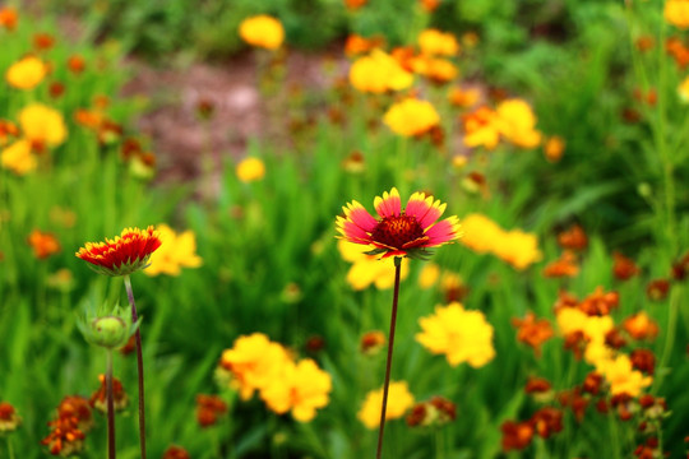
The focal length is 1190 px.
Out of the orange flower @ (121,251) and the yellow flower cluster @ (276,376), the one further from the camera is the yellow flower cluster.
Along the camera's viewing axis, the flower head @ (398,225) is 65.2 cm out.
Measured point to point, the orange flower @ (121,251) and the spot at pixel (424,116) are 51.7 cm apart.
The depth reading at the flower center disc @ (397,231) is 64.6 cm.
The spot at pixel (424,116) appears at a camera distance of 108.4 cm.
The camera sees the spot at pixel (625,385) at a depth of 79.1 cm.
